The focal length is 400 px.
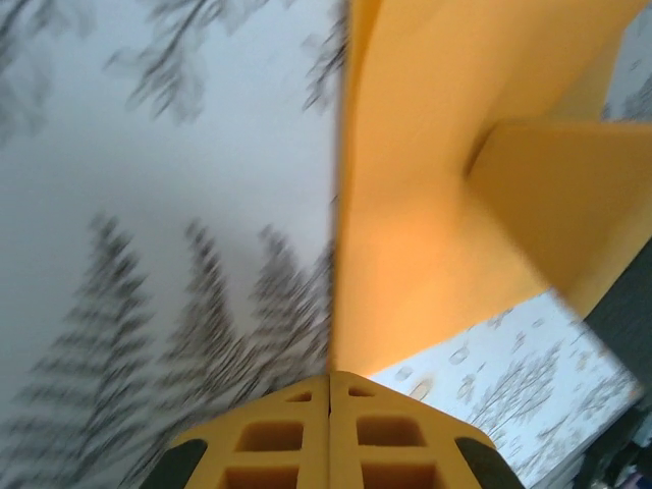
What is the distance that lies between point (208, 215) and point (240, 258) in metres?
0.010

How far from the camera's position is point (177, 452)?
0.060 meters

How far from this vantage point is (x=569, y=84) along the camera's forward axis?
105 millimetres

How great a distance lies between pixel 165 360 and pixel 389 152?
5.6cm

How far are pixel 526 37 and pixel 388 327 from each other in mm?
73

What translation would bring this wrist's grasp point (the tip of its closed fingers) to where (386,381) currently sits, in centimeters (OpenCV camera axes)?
(1.6, 0.2, 1.5)

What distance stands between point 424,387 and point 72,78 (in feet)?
0.379

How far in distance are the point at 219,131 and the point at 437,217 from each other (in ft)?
0.181

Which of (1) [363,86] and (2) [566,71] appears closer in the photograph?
(1) [363,86]

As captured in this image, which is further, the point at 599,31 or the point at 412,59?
the point at 599,31

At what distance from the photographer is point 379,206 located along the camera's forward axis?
0.268 feet

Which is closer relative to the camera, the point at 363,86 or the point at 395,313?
the point at 363,86

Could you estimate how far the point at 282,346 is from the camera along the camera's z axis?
0.082 meters

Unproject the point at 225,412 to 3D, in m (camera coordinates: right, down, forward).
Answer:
(-0.019, 0.034, 0.080)

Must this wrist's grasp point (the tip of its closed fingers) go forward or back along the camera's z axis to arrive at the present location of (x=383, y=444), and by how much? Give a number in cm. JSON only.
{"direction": "back", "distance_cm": 2.0}

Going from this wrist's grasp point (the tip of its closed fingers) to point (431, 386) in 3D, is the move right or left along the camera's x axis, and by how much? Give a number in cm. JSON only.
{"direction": "right", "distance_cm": 3.2}

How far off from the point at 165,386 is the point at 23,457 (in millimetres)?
22

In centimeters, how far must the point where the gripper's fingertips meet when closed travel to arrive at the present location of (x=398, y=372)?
2.6

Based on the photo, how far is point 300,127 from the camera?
66mm

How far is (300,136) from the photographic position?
67 millimetres

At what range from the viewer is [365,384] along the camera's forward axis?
0.083 m

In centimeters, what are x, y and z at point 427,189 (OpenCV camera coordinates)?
(2.3, -1.2, 8.8)

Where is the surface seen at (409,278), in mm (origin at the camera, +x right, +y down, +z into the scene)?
(21, 8, 96)

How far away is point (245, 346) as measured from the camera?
0.251 ft

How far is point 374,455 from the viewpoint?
0.059 metres
